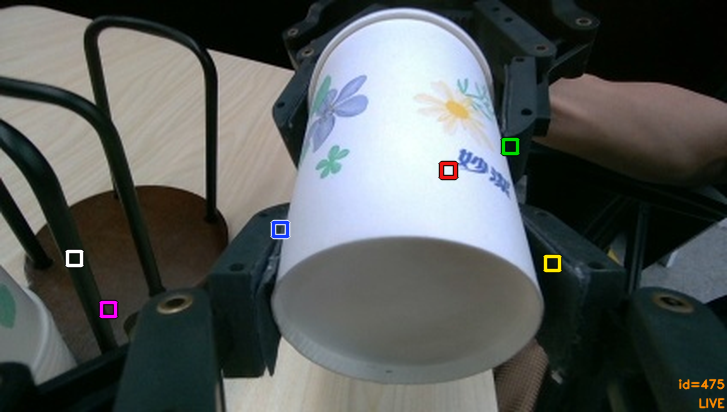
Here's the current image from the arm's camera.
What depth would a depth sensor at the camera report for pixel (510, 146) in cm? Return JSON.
{"value_cm": 11.0}

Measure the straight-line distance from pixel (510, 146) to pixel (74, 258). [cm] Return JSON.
{"value_cm": 15.2}

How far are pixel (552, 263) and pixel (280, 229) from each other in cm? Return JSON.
{"value_cm": 6.0}

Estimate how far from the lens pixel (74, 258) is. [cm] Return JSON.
{"value_cm": 13.1}

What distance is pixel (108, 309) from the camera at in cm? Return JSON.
{"value_cm": 19.2}

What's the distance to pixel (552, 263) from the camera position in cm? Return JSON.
{"value_cm": 7.6}

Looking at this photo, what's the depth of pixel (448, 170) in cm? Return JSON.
{"value_cm": 7.0}

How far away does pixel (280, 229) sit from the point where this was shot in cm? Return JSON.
{"value_cm": 8.8}

